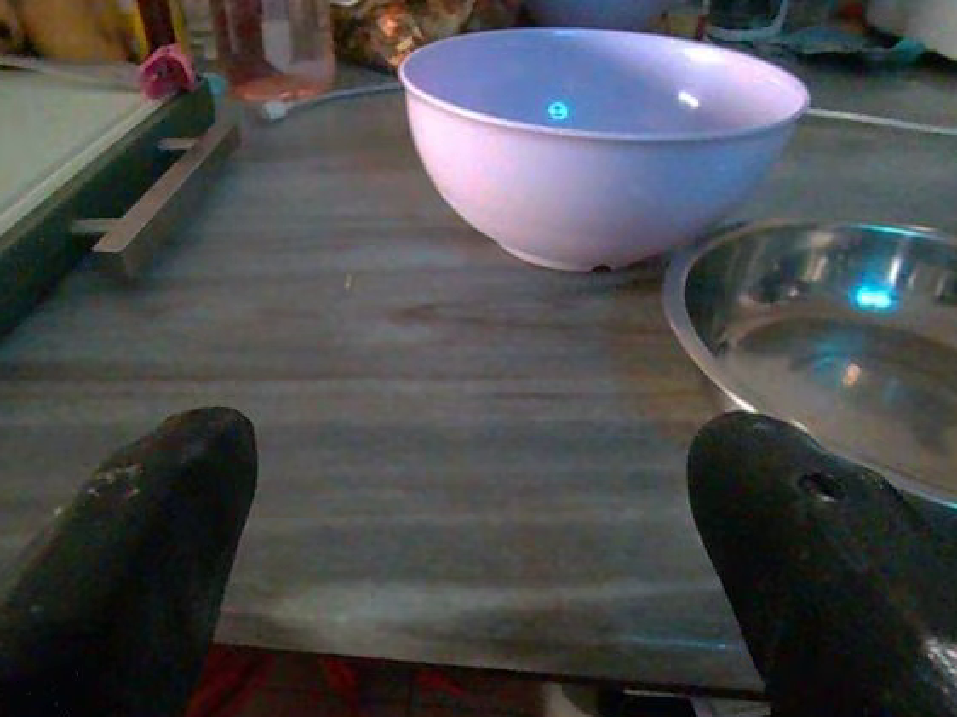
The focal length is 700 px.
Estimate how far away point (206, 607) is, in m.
0.082
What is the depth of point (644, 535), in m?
0.175
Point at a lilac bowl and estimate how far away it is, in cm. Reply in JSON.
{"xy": [590, 149], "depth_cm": 20.2}
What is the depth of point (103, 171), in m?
0.282
